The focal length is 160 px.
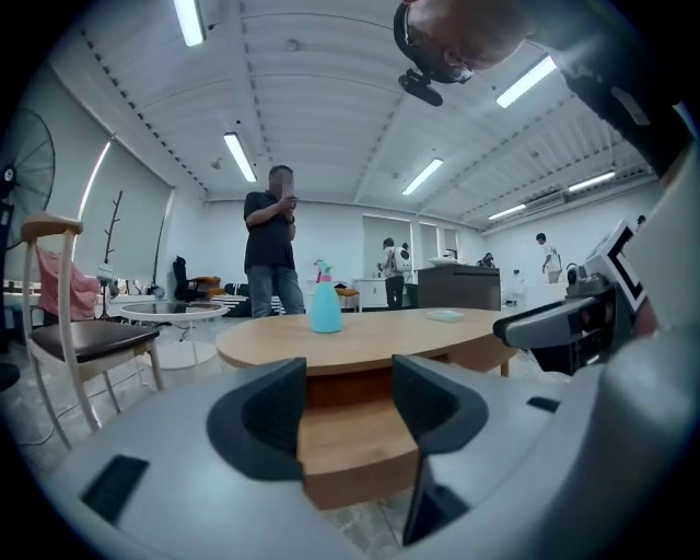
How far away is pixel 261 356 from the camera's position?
22.5 cm

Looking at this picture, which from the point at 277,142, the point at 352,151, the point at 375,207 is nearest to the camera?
the point at 277,142

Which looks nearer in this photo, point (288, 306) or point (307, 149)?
point (288, 306)

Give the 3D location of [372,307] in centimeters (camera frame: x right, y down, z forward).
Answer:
(46.5, 63.3, 357.0)

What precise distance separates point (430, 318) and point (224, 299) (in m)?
3.364

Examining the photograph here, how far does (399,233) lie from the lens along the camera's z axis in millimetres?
4364

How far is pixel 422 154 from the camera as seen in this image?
7.563 feet

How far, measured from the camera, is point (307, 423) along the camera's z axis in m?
0.197

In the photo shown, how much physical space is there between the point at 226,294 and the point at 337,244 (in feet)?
8.920

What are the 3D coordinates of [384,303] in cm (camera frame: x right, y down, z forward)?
(72.0, 53.0, 351.1)

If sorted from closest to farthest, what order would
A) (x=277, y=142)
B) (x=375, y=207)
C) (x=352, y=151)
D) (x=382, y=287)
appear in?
(x=277, y=142)
(x=352, y=151)
(x=382, y=287)
(x=375, y=207)

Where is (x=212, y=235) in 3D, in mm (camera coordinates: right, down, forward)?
(-3160, -995, 3052)

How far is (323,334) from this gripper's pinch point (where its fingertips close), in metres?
0.280

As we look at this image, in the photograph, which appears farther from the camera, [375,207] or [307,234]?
[375,207]

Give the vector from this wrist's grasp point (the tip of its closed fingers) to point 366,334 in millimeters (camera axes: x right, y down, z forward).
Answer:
(28, 74, 259)

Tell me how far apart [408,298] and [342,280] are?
5.413ft

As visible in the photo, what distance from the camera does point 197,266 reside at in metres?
2.921

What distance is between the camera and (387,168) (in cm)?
278.5

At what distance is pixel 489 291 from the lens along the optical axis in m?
1.294

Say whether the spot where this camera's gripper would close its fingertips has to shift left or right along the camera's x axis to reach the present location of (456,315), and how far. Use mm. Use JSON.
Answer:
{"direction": "right", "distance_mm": 324}

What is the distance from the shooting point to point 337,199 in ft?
12.120

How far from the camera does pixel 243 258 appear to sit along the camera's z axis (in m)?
3.245

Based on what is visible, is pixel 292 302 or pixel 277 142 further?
pixel 277 142

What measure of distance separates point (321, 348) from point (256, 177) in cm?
328.9

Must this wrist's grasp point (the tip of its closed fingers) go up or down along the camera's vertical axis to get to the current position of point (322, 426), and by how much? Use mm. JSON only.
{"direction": "down", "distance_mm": 165}

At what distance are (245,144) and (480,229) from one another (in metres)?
6.653

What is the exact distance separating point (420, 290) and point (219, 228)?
4.220 metres
